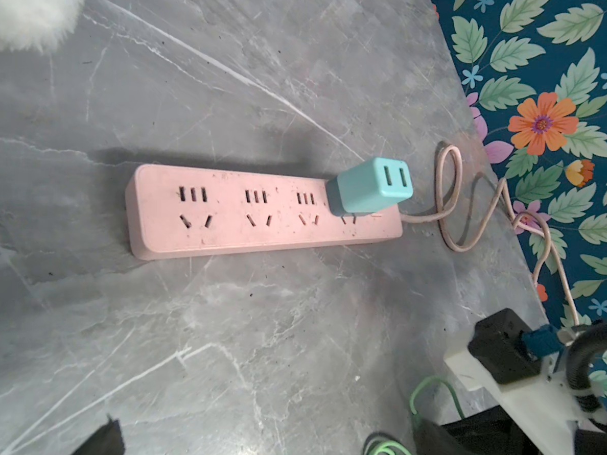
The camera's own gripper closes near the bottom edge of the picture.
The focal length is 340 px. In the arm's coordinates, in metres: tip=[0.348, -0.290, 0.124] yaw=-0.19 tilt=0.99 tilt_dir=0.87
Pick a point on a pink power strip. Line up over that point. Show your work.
Pink power strip: pixel (199, 212)
Going straight down, the gripper lands at: (151, 413)
Offset right in the picture ~ 0.004 m
Offset up in the picture ~ 0.096 m
Picture right, in the arm's axes = (cos(yaw), sin(yaw)) = (cos(-0.19), sin(-0.19)) = (0.982, -0.189)
Picture up, in the arm's axes = (-sin(yaw), cos(yaw)) = (0.189, 0.982)
Move = offset right * picture right + offset up * picture up = 0.004 * (0.982, -0.189) + 0.096 * (0.189, 0.982) = (0.022, 0.094) m
Target = tip + move = (0.348, -0.290) + (0.022, 0.094) = (0.370, -0.196) m
Distance to move = sqrt(0.022**2 + 0.094**2) = 0.097 m
Lined up to begin with (within 0.02 m)? 0.097 >= 0.02, so no
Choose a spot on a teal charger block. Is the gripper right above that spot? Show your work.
Teal charger block: pixel (376, 184)
Going straight down, the gripper lands at: (151, 413)
Offset right in the picture ~ 0.103 m
Offset up in the picture ~ 0.126 m
Picture right, in the arm's axes = (cos(yaw), sin(yaw)) = (cos(-0.19), sin(-0.19)) = (0.982, -0.189)
Picture up, in the arm's axes = (-sin(yaw), cos(yaw)) = (0.189, 0.982)
Move = offset right * picture right + offset up * picture up = 0.103 * (0.982, -0.189) + 0.126 * (0.189, 0.982) = (0.125, 0.104) m
Target = tip + move = (0.348, -0.290) + (0.125, 0.104) = (0.473, -0.186) m
Distance to move = sqrt(0.125**2 + 0.104**2) = 0.163 m
Lined up (within 0.02 m)? 0.163 >= 0.02, so no
